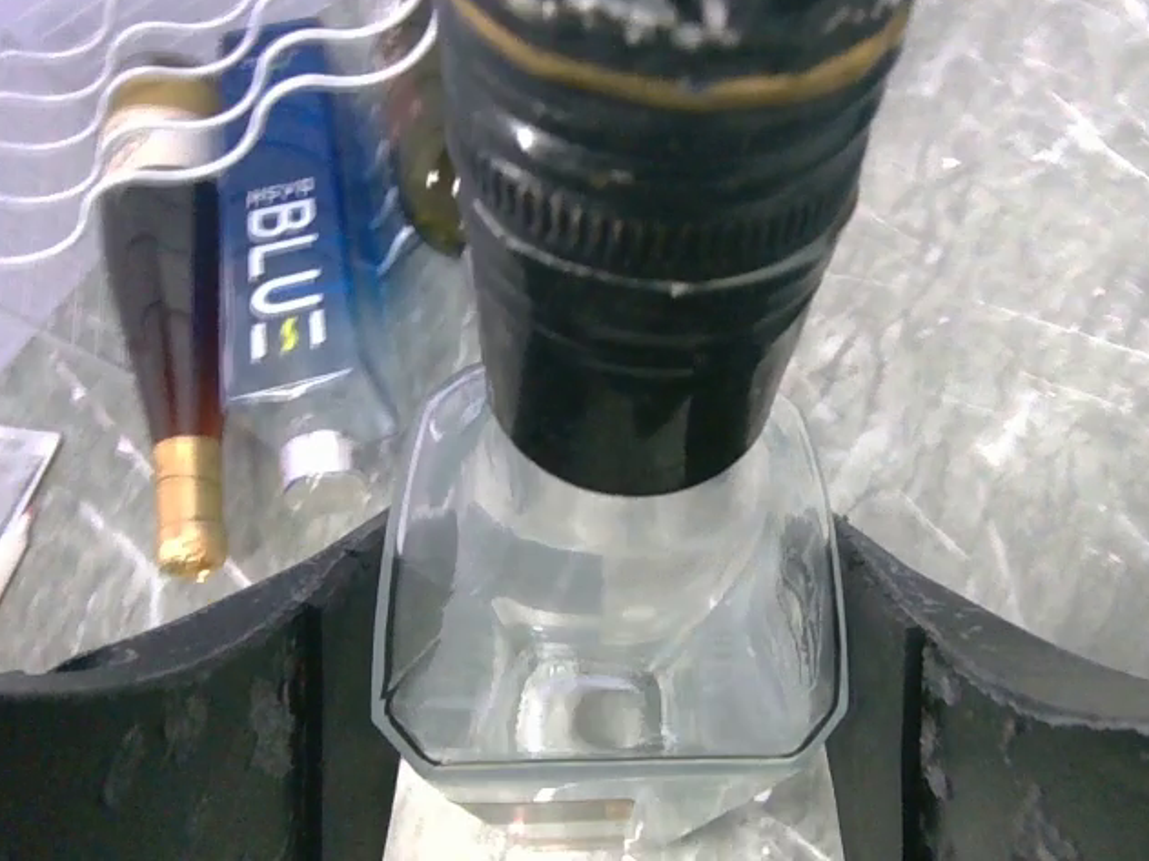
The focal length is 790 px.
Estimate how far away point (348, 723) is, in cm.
10.5
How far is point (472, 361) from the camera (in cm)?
39.0
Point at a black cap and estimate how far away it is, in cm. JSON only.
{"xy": [661, 110], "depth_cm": 5.9}
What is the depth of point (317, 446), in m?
0.321
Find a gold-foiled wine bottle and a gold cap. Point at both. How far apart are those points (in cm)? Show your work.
Gold-foiled wine bottle: pixel (157, 215), depth ≈ 41.8 cm
Gold cap: pixel (190, 492), depth ≈ 36.2 cm
Offset across the image ≈ 15.3 cm
Depth offset = 41.8 - 36.2 = 5.6 cm
Straight-line distance = √(offset across the image² + depth offset²) = √(15.3² + 5.6²) = 16.3 cm
